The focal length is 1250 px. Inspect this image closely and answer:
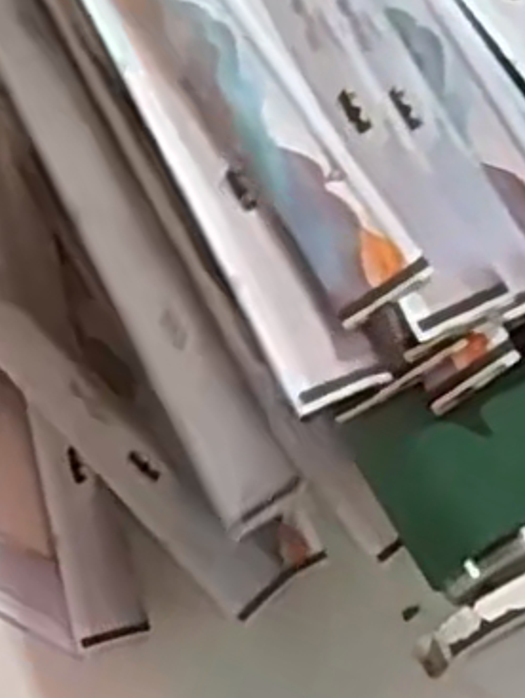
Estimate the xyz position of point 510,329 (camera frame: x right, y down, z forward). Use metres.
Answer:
(0.076, -0.006, 0.382)

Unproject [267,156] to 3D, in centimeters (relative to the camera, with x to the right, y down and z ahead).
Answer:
(0.1, -6.1, 39.7)

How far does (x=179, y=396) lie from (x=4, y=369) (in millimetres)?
125

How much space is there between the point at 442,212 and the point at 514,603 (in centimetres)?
11.9

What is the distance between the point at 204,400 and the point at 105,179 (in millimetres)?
96

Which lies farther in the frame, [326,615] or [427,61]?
[326,615]

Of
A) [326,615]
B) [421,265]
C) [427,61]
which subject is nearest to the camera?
[421,265]

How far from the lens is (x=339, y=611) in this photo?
1.645 feet

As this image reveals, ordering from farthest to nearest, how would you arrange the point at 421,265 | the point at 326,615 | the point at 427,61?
the point at 326,615 → the point at 427,61 → the point at 421,265

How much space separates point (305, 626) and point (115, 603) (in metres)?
0.078

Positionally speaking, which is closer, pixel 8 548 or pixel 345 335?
pixel 345 335

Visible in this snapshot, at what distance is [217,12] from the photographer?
0.418m

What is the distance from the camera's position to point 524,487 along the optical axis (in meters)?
0.374

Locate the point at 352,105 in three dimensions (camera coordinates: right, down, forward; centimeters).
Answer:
(2.8, -7.6, 39.6)

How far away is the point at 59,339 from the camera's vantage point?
544mm

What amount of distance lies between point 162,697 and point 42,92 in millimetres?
243

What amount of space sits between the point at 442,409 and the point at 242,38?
0.456 feet

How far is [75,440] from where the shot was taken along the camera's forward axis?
20.57 inches

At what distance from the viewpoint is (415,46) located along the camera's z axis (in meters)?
0.414

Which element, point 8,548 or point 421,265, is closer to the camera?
point 421,265

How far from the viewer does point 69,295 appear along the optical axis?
21.73 inches

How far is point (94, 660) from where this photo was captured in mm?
495

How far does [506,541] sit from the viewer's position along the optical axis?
37.2cm
